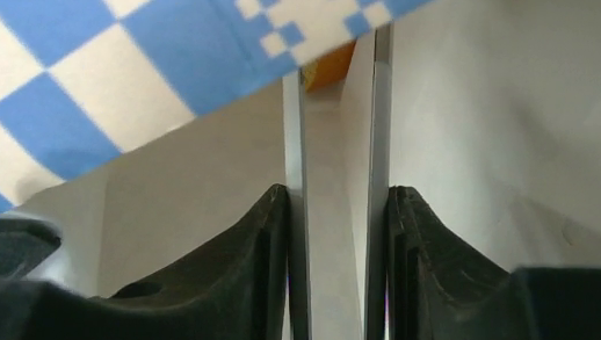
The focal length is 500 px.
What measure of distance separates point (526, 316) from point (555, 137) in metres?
0.166

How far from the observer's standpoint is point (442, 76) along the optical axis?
0.783 feet

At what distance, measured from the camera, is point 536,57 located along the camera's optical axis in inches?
6.65

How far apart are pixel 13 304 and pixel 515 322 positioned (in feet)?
0.108

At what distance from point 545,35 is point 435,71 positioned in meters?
0.085

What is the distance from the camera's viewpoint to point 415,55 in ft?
0.844

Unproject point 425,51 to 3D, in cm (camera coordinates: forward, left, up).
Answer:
(24.7, -6.3, 6.0)

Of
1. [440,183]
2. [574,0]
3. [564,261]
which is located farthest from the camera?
[440,183]

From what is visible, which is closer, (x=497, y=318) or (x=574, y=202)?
(x=497, y=318)

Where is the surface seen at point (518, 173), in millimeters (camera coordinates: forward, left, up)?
(209, -95, -2)

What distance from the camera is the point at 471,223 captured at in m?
0.271

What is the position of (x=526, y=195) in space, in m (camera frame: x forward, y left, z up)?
(0.209, -0.098, -0.011)

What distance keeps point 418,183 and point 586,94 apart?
172 mm

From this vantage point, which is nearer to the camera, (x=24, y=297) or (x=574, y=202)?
(x=24, y=297)

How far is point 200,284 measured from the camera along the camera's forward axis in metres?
0.079

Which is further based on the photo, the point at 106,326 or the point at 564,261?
the point at 564,261

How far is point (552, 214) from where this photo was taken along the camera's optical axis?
0.645 ft

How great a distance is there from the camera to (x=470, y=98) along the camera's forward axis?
0.221 meters

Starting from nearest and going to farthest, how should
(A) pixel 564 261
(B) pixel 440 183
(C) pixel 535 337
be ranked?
(C) pixel 535 337 < (A) pixel 564 261 < (B) pixel 440 183

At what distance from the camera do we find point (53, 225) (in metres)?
0.191

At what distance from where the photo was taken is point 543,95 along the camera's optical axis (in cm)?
17.3
